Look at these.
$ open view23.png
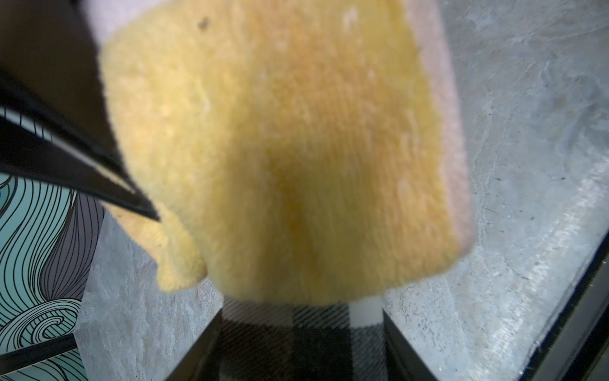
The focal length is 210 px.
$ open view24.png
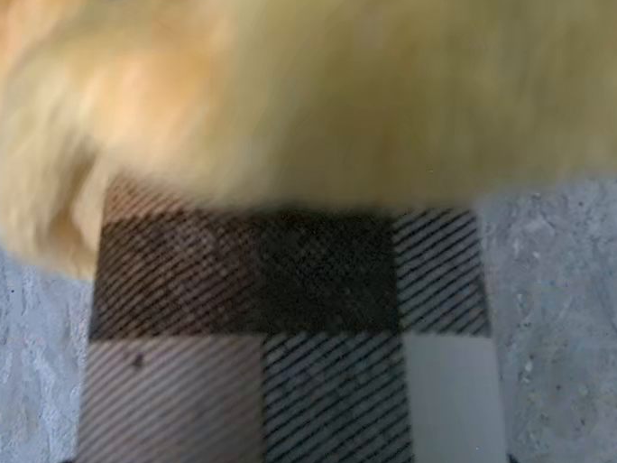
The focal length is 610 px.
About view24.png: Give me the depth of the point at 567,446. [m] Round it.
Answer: 0.19 metres.
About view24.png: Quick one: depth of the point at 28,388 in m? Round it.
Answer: 0.36 metres.
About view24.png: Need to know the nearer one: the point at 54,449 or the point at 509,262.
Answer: The point at 509,262.
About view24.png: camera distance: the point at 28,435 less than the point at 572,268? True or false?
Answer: False.
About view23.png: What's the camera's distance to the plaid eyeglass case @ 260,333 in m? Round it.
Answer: 0.07 metres.
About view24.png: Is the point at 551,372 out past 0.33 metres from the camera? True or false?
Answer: False.
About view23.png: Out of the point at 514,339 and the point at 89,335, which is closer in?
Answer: The point at 514,339.
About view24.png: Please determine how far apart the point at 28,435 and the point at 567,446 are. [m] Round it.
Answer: 0.30 metres.
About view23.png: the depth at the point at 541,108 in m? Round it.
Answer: 0.15 metres.
